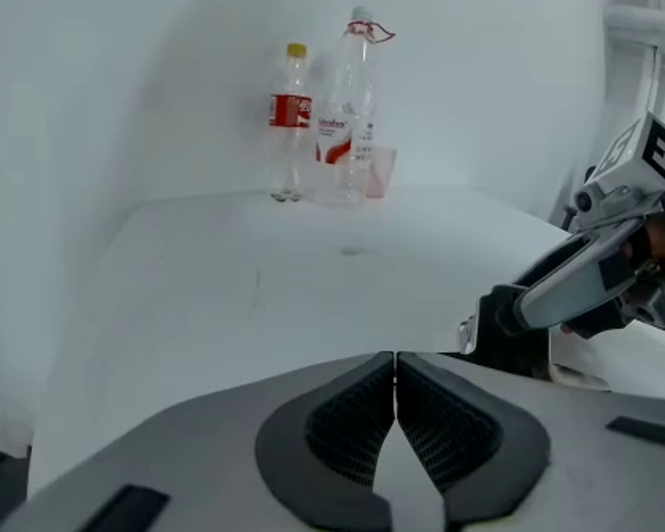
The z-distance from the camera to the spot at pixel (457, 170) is 56.1 cm.
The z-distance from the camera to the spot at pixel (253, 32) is 25.4 cm.
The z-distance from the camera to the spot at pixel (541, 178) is 77.4 cm.
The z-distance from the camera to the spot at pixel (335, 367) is 9.5 cm.
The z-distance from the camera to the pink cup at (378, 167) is 42.0 cm.
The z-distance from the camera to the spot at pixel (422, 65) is 35.9 cm.
